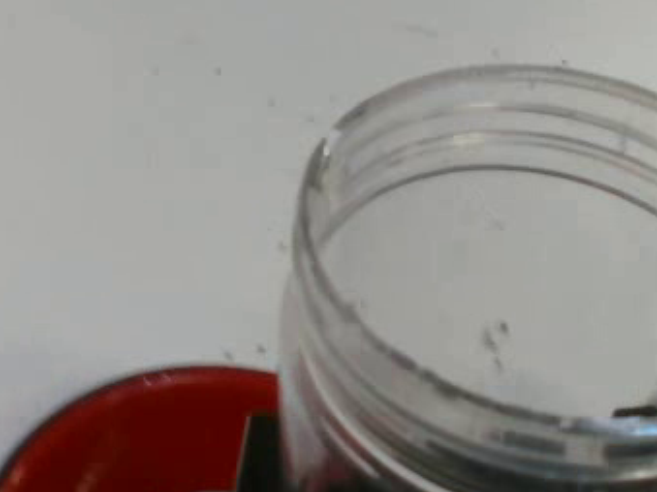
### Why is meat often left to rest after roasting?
Resting helps the meat keep its juices when it is cut.

### What's the depth of the surface at (x=68, y=291) in this frame (centimeters)? Round it. Return JSON.
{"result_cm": 52}

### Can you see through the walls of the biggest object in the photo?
Yes, it's see-through.

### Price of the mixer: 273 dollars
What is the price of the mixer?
273 dollars

### How far is the surface at (x=47, y=407) from me, looking through this camera (centimeters)? Round it. Return JSON.
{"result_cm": 47}

### How far is the red bowl @ (x=121, y=465) from the surface at (x=181, y=196) (centimeters)? Round it. Return JSON.
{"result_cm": 20}

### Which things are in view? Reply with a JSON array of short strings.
["clear open container", "red round object with a dark rim", "pale surface with dark specks"]

### How far away from the viewer does the red bowl @ (x=121, y=465) sit (centimeters)? Round it. Return JSON.
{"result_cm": 41}

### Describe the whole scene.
A clear, open-topped container with a ridged rim fills much of the right side of the view. At the lower left is part of a red, round object with a dark edge. Both are seen against a pale surface marked with small dark specks.

